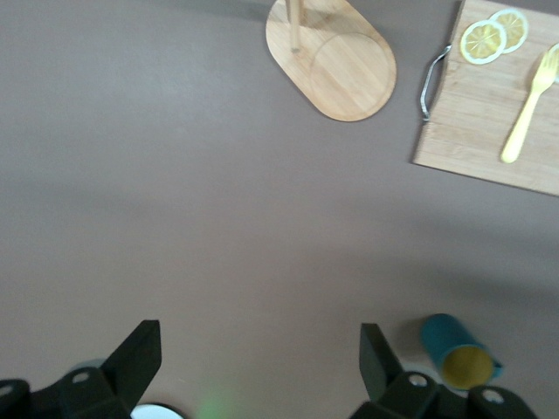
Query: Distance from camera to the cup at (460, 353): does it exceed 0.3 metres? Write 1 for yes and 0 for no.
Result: 1
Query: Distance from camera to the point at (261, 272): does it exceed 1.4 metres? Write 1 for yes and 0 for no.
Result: 0
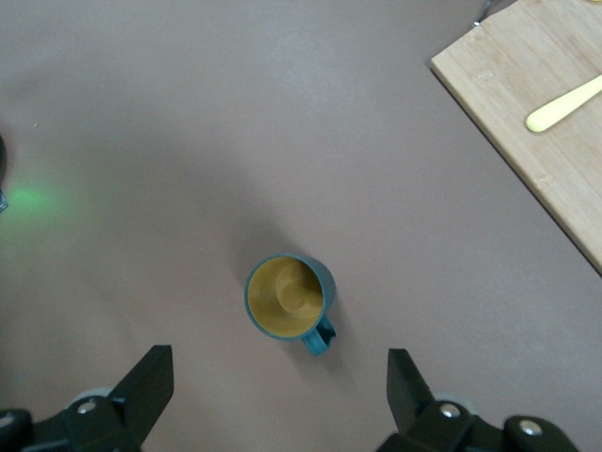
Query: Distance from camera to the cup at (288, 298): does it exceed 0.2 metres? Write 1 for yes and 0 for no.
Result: 1
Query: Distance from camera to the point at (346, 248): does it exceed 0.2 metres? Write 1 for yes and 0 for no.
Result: 1
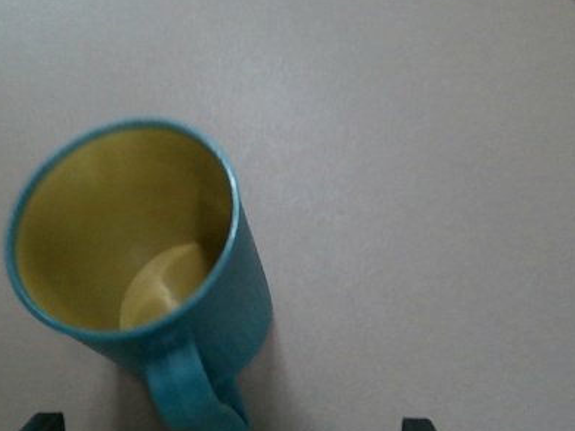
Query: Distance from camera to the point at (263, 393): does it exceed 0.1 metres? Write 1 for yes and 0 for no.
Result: 1
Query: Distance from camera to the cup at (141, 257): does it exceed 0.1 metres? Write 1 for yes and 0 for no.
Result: 1
